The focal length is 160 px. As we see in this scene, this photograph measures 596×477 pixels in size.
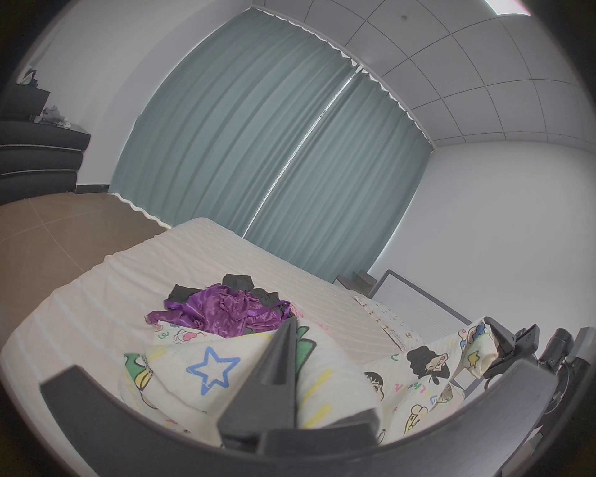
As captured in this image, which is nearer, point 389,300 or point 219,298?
point 219,298

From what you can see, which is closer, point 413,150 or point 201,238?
point 201,238

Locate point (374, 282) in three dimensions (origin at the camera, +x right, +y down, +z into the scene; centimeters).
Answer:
(97.1, 54.3, 184.5)

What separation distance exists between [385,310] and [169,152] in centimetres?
257.2

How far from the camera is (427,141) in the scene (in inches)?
70.33

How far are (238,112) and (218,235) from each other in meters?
1.212

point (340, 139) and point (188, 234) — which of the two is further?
point (340, 139)

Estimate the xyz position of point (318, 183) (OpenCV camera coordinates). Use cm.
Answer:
(22.3, -56.8, 161.0)

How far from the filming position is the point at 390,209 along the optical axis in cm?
189.9

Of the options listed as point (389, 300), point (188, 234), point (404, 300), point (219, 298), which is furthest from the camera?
point (389, 300)

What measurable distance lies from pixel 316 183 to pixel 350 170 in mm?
437

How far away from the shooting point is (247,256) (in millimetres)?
1016

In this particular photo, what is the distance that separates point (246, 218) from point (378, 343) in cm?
149.4

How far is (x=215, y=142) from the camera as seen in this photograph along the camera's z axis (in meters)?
1.284

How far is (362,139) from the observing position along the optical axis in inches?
62.16

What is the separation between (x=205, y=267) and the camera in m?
0.607

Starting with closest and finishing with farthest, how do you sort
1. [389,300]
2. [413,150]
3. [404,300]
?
[404,300] < [389,300] < [413,150]

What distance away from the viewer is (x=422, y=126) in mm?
1645

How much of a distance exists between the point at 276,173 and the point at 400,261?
1699 mm

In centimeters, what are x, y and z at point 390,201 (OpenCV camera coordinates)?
(121.6, -47.9, 187.0)

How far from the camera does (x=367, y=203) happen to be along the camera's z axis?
1.800 meters

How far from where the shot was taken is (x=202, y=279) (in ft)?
1.738

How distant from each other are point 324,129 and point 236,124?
888 mm
